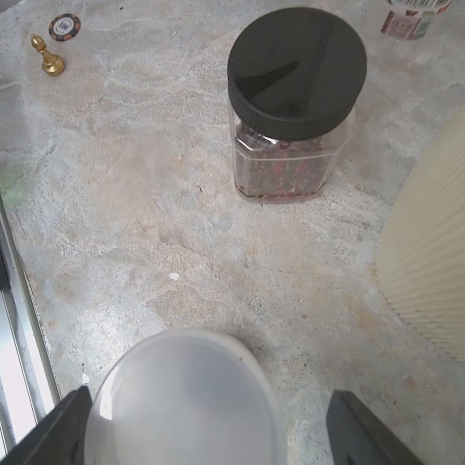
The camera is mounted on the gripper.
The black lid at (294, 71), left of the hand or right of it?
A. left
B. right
B

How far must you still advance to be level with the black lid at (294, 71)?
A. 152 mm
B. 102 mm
A

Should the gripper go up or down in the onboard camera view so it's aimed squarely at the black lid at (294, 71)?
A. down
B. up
B

